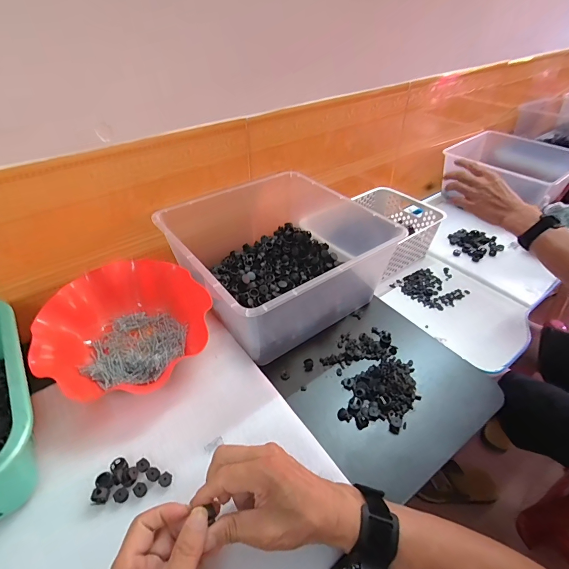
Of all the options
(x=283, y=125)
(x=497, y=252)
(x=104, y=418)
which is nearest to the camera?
(x=104, y=418)

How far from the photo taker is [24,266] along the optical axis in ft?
1.653

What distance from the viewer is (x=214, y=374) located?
1.592ft

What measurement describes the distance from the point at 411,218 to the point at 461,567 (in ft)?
2.503

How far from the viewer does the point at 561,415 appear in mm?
713

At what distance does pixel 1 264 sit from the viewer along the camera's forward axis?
0.484 m

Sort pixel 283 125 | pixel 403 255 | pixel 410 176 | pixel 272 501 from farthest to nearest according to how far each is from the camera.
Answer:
pixel 410 176 > pixel 403 255 > pixel 283 125 > pixel 272 501

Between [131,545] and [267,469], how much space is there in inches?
4.93

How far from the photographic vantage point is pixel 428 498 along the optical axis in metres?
1.061

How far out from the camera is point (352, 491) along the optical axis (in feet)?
1.117

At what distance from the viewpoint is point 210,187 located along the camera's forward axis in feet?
2.047

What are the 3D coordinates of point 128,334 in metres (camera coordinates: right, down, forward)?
(-0.237, 0.076, 0.526)

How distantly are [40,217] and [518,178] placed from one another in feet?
3.567

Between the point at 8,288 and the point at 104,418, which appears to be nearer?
the point at 104,418

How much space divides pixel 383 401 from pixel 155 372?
30.6 cm

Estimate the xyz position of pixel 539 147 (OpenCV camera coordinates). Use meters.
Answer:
(0.837, -0.449, 1.142)

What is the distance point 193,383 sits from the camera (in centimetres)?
47.6

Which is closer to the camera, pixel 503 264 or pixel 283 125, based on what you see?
pixel 283 125

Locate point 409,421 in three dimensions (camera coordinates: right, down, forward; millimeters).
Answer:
(159, 175, 442)

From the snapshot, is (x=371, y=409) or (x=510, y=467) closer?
(x=371, y=409)

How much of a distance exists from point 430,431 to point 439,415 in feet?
0.090

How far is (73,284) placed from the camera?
20.24 inches

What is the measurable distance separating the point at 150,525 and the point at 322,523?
14.9 cm
